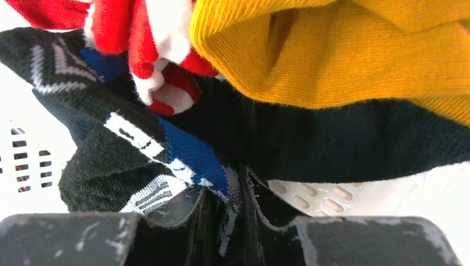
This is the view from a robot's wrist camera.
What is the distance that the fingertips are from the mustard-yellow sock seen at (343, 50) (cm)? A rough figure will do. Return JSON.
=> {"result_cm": 9}
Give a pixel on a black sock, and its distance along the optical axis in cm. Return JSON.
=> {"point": [94, 166], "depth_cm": 12}
